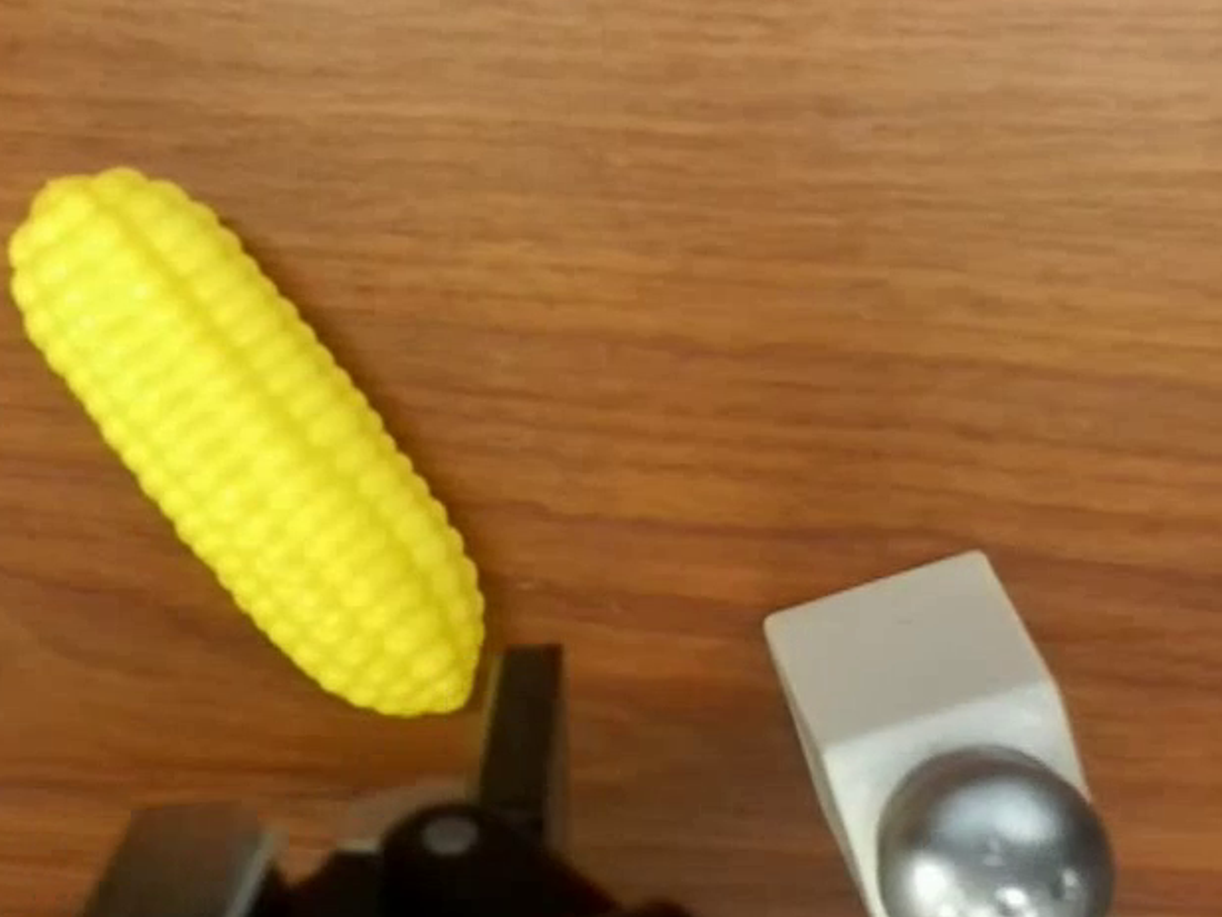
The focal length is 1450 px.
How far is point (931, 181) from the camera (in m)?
0.231
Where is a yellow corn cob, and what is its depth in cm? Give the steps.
Pixel: (254, 450)
Endpoints: (49, 183), (461, 708)
Size in the image = √((461 - 49)² + (708 - 183)²) = 667 px
Physical size ≈ 9.4 cm
Distance from the camera = focal length · physical size / size in the image = 1450 · 9.4 / 667 = 20.4 cm
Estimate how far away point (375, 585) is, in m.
0.206
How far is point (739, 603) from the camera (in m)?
0.247
